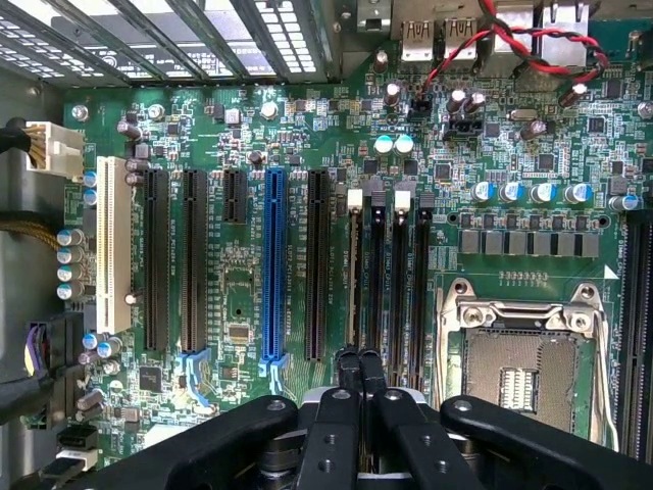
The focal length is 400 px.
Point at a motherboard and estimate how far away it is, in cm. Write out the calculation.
Pixel: (263, 229)
Endpoints: (60, 255), (627, 233)
Span in pixels = sqrt((627 - 60)^2 + (255 - 233)^2) = 567 px
True span ≈ 27.0 cm
Distance from the camera = focal length * true span / span in pixels = 400 * 27.0 / 567 = 19.0 cm
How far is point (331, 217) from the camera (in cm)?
19.3
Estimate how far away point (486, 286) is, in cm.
18.6
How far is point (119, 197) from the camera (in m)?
0.193
